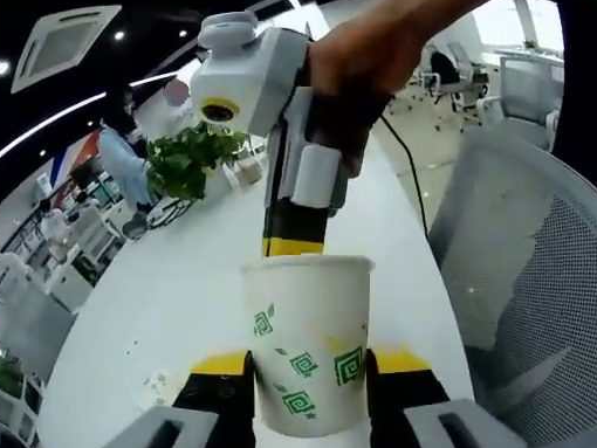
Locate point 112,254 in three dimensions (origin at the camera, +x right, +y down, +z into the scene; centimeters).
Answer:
(-218.1, 32.3, 228.8)

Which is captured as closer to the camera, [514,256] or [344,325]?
[344,325]

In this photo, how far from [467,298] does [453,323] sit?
0.062 meters

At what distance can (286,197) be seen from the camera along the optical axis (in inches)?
5.55

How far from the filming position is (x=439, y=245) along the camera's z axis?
35.3 centimetres

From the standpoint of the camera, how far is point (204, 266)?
54.8cm

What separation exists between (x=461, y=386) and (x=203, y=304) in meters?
0.447

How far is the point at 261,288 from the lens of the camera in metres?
0.102

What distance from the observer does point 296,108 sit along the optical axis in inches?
5.53

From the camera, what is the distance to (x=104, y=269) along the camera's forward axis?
215.8 centimetres

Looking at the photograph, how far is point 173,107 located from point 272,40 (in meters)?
2.172

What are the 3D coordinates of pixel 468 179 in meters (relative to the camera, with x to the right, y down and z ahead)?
(0.232, -0.064, 0.277)

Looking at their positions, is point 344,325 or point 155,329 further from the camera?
point 155,329

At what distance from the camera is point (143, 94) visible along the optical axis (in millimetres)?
4357

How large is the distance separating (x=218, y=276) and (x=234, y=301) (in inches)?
3.93

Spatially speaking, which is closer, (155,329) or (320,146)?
(320,146)

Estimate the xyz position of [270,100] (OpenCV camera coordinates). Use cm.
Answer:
(-1.8, -8.1, 14.7)

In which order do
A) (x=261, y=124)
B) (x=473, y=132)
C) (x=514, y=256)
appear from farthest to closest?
1. (x=473, y=132)
2. (x=514, y=256)
3. (x=261, y=124)

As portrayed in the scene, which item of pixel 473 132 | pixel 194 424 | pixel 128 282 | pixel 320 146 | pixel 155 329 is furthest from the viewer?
pixel 128 282

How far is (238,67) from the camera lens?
0.423 feet

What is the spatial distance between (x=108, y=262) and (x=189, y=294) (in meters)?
2.631

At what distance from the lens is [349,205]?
511mm

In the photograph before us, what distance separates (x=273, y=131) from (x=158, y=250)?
746 mm
